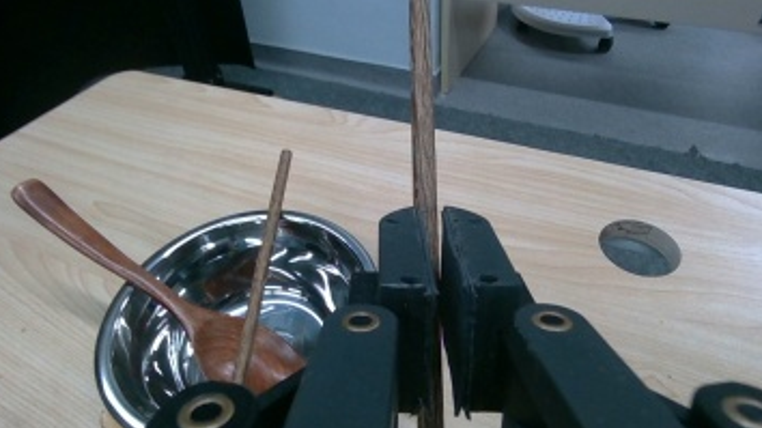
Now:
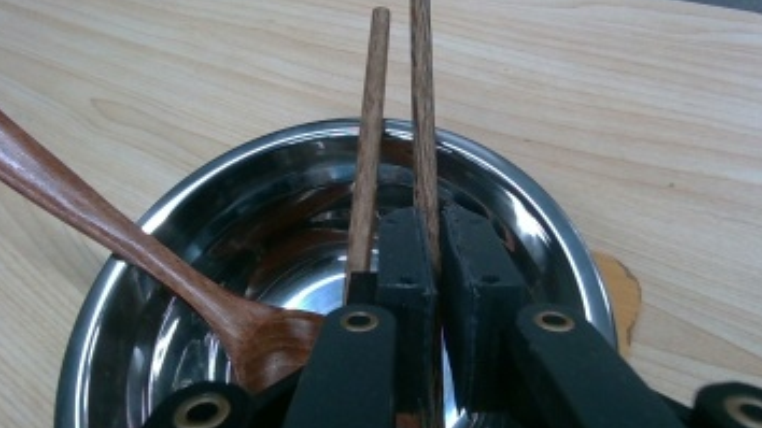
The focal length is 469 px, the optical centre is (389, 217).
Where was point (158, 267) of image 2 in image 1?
[151, 288]
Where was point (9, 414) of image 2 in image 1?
[37, 398]
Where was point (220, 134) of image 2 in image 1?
[186, 224]
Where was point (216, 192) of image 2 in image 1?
[184, 251]
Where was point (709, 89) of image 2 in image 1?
[493, 192]
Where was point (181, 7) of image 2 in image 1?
[161, 140]
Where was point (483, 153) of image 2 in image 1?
[332, 227]
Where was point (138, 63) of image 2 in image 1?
[129, 178]
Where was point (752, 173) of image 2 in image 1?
[508, 239]
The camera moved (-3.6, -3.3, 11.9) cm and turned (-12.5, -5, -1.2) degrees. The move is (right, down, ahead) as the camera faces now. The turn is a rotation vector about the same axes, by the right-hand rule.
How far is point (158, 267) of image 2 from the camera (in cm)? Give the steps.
In image 1: (151, 288)
Lens distortion: small
With the camera's turn undone = (151, 288) rotated by (12.5, 5, 1.2) degrees = (202, 180)
Parallax in y = 180 − 267 = -87 px
Pixels from centre = 180 − 217 = -37 px
Depth = (focal length × move down − pixels from centre × move ahead) / parallax = (469 × (-3.3) − (-37) × 11.9) / (-87) = (-1547.7 − (-440.3)) / (-87) = -1107.4 / (-87) = 12.7 cm
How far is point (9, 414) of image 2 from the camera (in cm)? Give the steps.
In image 1: (37, 398)
Lens distortion: small
With the camera's turn undone = (37, 398) rotated by (12.5, 5, 1.2) degrees = (111, 275)
Parallax in y = 275 − 414 = -139 px
Pixels from centre = 275 − 217 = 58 px
Depth = (focal length × move down − pixels from centre × move ahead) / parallax = (469 × (-3.3) − 58 × 11.9) / (-139) = (-1547.7 − 690.2) / (-139) = -2237.9 / (-139) = 16.1 cm
